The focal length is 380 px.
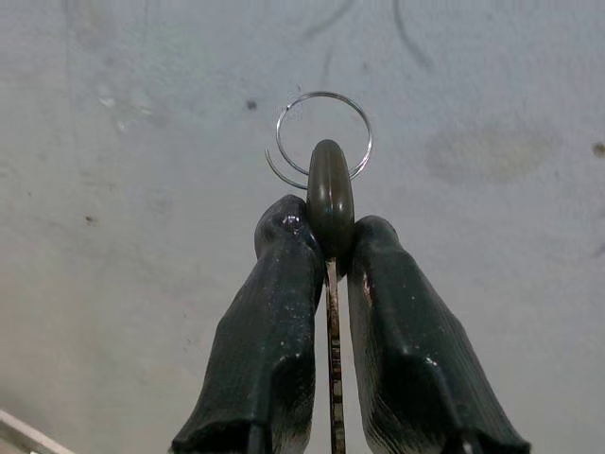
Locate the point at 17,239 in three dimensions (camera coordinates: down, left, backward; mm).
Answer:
(21, 372, -497)

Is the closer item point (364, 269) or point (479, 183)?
point (364, 269)

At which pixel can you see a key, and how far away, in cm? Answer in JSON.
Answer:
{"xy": [329, 203], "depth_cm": 9.2}

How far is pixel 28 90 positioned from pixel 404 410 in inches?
18.47

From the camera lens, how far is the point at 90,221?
433 mm

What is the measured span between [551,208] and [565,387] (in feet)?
0.51

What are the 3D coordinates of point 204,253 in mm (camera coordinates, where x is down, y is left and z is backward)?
(30, 100, -388)

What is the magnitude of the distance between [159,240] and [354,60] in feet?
0.88

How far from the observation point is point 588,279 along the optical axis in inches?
10.73

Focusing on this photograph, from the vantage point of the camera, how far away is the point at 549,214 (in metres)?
0.27

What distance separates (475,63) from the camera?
24.5 cm

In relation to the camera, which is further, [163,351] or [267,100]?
[163,351]

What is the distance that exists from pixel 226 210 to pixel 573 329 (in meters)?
0.30

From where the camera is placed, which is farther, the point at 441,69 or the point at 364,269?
the point at 441,69

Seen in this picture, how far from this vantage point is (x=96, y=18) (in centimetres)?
32.7

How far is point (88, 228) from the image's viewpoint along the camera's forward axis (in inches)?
17.29

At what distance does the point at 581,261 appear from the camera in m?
0.27

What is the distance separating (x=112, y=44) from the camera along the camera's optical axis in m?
0.33
